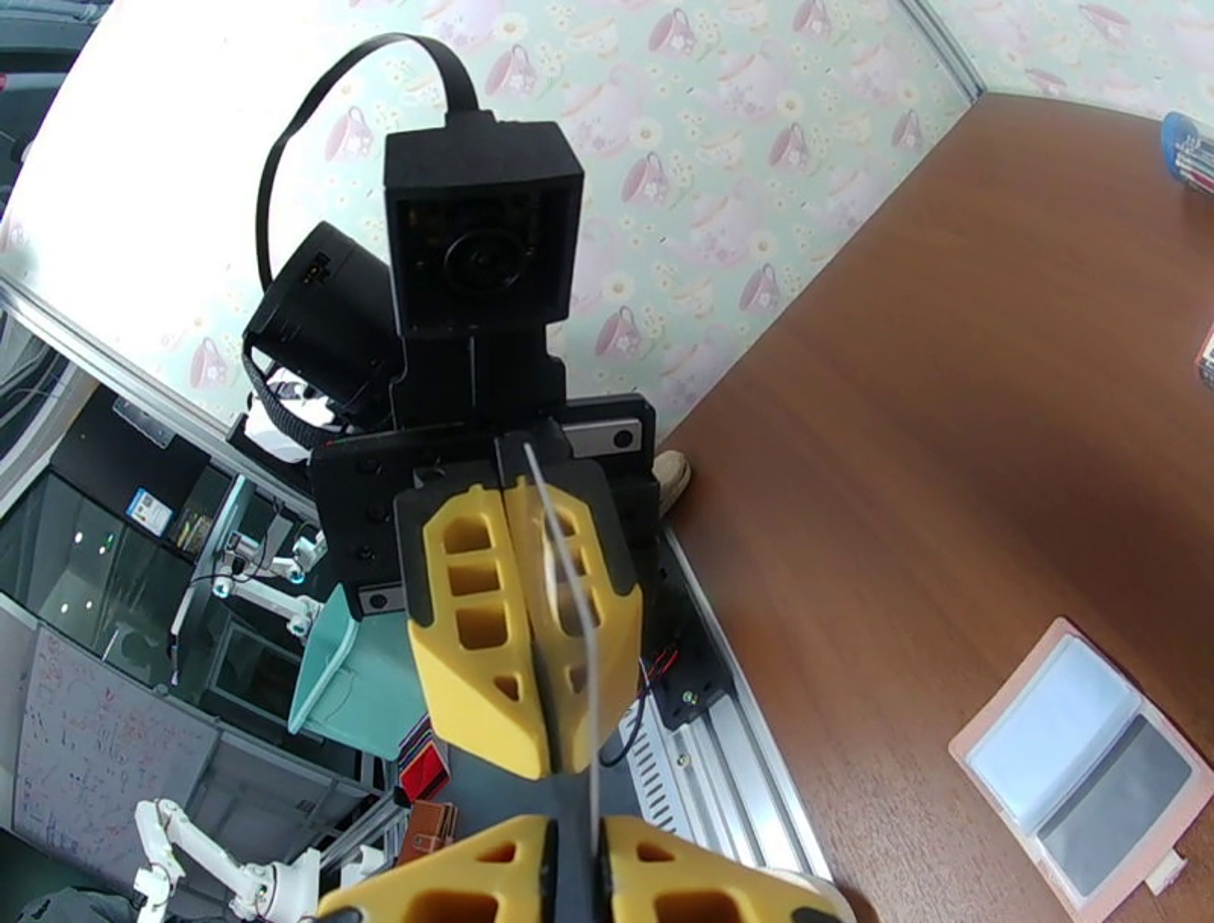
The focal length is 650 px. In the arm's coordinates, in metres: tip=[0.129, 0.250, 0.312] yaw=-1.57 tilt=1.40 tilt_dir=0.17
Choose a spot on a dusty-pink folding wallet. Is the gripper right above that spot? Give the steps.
Dusty-pink folding wallet: at (1087, 762)
Where the gripper would land: (1001, 898)
Offset right in the picture ≈ 0.069 m
Offset up in the picture ≈ 0.048 m
Picture right, in the arm's axes = (cos(yaw), sin(yaw)) = (cos(-1.57), sin(-1.57)) = (0.001, -1.000)
Picture up, in the arm's axes = (-sin(yaw), cos(yaw)) = (1.000, 0.001)
Move = offset right * picture right + offset up * picture up = 0.069 * (0.001, -1.000) + 0.048 * (1.000, 0.001) = (0.048, -0.069) m
Target = tip + move = (0.129, 0.250) + (0.048, -0.069) = (0.177, 0.181) m
Length of the move = sqrt(0.048^2 + (-0.069)^2) = 0.084 m
Lined up (within 0.02 m)? 0.084 >= 0.02, so no
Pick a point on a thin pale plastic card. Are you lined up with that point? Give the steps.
Thin pale plastic card: at (548, 509)
Where the gripper would land: (1001, 898)
Offset right in the picture ≈ -0.009 m
Offset up in the picture ≈ 0.073 m
Picture right, in the arm's axes = (cos(yaw), sin(yaw)) = (cos(-1.57), sin(-1.57)) = (0.001, -1.000)
Picture up, in the arm's axes = (-sin(yaw), cos(yaw)) = (1.000, 0.001)
Move = offset right * picture right + offset up * picture up = -0.009 * (0.001, -1.000) + 0.073 * (1.000, 0.001) = (0.073, 0.009) m
Target = tip + move = (0.129, 0.250) + (0.073, 0.009) = (0.202, 0.259) m
Length of the move = sqrt(0.073^2 + 0.009^2) = 0.074 m
Lined up (within 0.02 m)? 0.074 >= 0.02, so no
